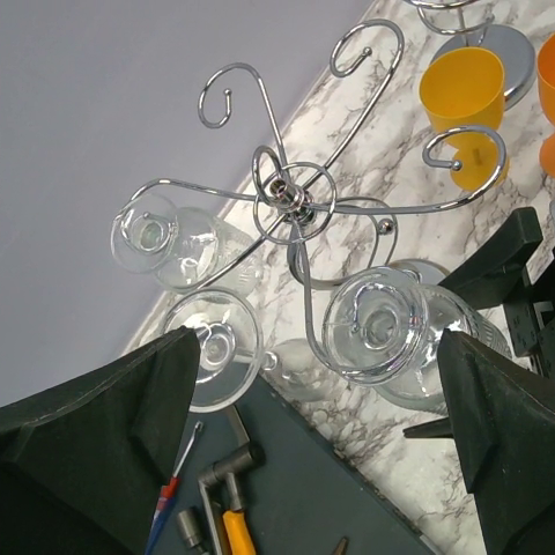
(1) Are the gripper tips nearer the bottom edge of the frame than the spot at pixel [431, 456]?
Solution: No.
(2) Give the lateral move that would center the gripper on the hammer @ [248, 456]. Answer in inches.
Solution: 3.8 inches to the left to line up with the hammer @ [248, 456].
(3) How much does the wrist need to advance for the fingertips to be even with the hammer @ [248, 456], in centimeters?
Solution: 9.9 centimeters in the pointing direction.
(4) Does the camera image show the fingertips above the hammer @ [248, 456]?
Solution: Yes.
